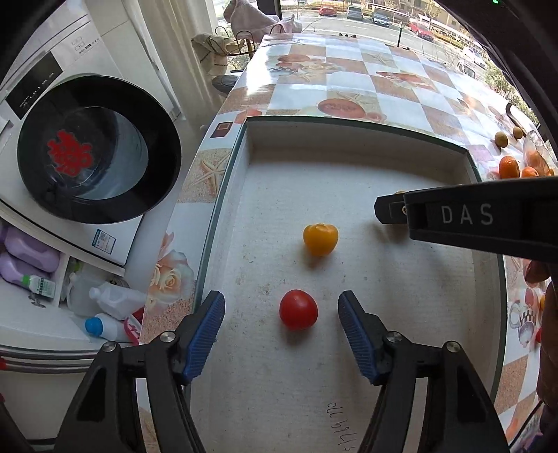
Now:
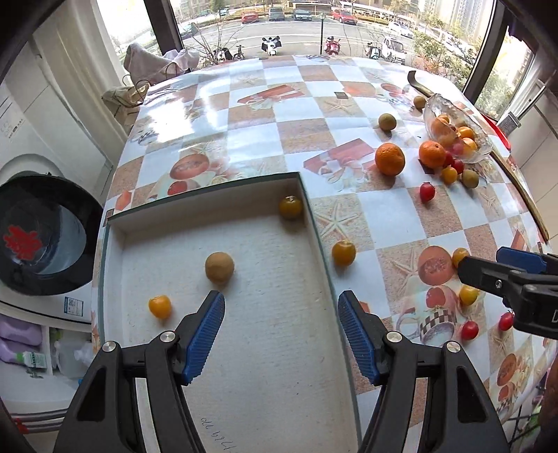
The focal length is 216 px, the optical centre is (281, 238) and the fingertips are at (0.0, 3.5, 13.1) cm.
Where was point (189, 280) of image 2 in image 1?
[350, 216]
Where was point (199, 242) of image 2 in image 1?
[361, 180]
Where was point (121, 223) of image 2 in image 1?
[260, 129]
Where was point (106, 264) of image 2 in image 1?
[234, 168]
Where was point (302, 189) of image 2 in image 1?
[471, 165]
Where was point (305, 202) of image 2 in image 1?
[473, 177]
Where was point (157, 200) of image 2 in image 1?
[323, 118]
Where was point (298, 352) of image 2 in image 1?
[455, 320]
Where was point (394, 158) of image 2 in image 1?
[515, 171]
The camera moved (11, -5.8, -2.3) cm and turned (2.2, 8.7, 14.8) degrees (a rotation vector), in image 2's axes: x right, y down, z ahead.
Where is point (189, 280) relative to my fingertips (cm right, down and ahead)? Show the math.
Match in image 1: (350, 216)
Lens distortion: too large to triangulate
Depth by eye ≈ 18.0 cm
Right of the camera ≈ -8.3 cm
Down from the camera ≈ 3.8 cm
From the fingertips = (right, down, depth) - fingertips = (-8.3, 3.8, 18.0) - (0.0, 3.5, 13.1) = (-8.3, 0.3, 4.9) cm
Between the fingers? no
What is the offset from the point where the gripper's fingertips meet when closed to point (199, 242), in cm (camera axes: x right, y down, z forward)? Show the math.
Match in image 1: (361, 180)
Lens distortion: too large to triangulate
Depth by eye ≈ 19.4 cm
Right of the camera ≈ -7.7 cm
Down from the camera ≈ 0.4 cm
From the fingertips = (right, down, depth) - fingertips = (-7.7, 0.4, 19.4) - (0.0, 3.5, 13.1) = (-7.7, -3.1, 6.3) cm
Between the fingers? no
